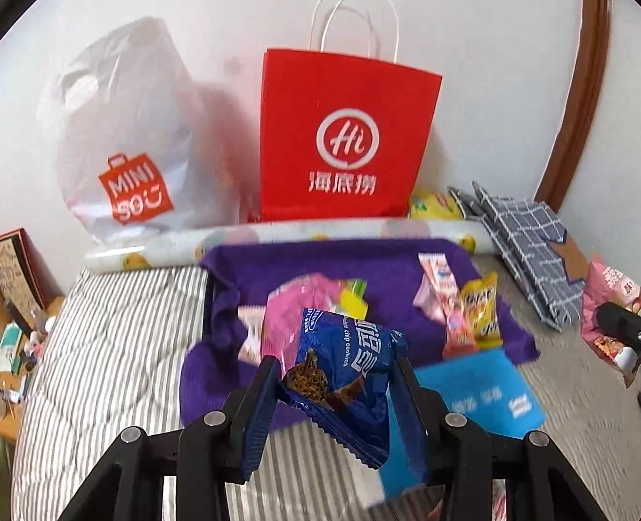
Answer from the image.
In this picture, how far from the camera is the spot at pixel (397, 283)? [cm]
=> 36.1
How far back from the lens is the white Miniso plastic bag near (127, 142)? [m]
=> 0.260
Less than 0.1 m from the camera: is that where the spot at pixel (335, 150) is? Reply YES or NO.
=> NO
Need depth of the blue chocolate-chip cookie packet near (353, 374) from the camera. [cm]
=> 10.0
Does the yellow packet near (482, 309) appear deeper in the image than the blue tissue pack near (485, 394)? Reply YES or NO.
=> YES
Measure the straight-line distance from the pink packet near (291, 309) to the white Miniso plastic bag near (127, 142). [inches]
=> 10.6
